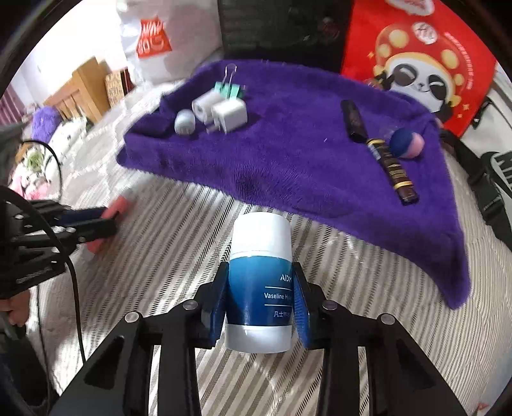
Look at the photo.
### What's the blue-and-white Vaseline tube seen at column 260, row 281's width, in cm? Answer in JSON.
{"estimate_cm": 3.3}

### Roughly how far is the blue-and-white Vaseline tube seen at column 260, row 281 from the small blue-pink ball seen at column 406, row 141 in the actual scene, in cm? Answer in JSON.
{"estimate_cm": 19.2}

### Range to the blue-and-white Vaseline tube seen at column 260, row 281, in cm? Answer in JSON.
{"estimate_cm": 9.0}

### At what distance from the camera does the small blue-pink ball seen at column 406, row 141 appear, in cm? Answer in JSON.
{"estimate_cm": 14.8}

